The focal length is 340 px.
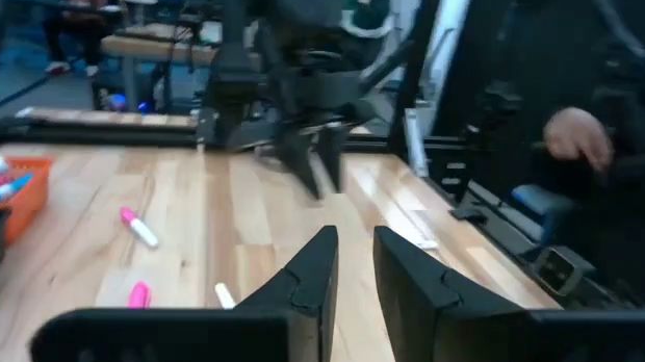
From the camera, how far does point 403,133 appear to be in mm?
737

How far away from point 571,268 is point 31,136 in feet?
2.663

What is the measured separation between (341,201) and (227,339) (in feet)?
1.660

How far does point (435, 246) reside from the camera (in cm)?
46.1

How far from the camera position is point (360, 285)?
1.240 feet

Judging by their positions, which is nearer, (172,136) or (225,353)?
(225,353)

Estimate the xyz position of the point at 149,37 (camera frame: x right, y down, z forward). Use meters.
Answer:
(-0.879, -0.726, 1.712)

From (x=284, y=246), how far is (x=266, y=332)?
392 millimetres

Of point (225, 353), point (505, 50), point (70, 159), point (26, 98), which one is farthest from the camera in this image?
point (26, 98)

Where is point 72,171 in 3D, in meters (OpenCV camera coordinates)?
(-0.375, -0.015, 0.505)

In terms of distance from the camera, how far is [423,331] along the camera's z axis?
2.63 inches

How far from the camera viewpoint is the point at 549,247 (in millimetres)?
405

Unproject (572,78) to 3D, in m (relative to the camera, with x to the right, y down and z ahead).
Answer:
(1.426, -0.584, 1.886)

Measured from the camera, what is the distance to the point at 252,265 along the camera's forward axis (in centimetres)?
38.1

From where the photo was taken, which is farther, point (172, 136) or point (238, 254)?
point (172, 136)

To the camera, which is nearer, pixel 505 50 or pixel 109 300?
pixel 109 300

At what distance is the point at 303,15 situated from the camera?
301 millimetres

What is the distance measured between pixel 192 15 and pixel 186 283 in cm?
164.0

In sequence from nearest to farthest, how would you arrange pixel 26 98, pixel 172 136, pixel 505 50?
pixel 172 136 < pixel 505 50 < pixel 26 98

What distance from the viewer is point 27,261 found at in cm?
34.1

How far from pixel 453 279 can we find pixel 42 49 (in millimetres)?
4839

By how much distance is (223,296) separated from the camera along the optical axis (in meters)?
0.327

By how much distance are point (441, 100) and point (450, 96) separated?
14.2 cm
